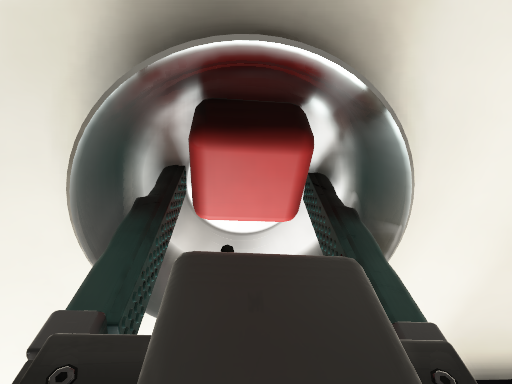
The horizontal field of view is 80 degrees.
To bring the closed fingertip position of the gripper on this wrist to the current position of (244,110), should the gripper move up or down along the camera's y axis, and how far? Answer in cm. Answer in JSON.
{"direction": "up", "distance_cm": 2.8}

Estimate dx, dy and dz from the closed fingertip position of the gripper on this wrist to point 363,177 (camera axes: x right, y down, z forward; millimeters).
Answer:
(60, -2, -12)

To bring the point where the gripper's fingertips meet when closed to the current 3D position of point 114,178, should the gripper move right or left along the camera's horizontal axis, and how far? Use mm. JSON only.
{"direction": "left", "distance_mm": 61}

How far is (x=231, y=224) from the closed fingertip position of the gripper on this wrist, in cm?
2.9

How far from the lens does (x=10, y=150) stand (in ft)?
0.527

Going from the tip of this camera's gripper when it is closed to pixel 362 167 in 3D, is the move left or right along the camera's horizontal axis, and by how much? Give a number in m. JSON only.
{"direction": "right", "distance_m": 0.059}

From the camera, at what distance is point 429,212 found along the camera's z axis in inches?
7.68

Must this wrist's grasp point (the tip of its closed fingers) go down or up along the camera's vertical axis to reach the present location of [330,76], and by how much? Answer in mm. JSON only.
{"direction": "up", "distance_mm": 38}

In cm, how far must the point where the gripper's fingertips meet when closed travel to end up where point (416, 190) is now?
10.5

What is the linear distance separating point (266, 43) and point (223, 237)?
114 mm

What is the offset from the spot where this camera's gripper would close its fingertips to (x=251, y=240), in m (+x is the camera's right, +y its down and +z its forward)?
(0.003, 0.034, 0.017)

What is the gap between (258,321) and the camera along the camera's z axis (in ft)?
0.126

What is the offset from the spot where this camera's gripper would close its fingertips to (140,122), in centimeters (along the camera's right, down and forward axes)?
(-4.6, -2.6, -3.1)

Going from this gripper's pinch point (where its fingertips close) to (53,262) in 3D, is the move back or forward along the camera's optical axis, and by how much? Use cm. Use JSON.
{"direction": "forward", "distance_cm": 2.7}

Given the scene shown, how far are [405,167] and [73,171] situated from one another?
0.134m

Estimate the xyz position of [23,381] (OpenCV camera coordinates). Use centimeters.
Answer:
(-3.8, 3.1, 5.1)

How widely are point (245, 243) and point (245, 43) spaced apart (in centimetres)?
11.6

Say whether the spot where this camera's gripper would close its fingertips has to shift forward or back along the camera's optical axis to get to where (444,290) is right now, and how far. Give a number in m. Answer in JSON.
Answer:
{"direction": "forward", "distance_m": 0.061}

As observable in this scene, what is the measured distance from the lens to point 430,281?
0.224 metres

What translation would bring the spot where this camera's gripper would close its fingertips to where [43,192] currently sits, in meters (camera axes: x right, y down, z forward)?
(-0.114, 0.005, 0.004)
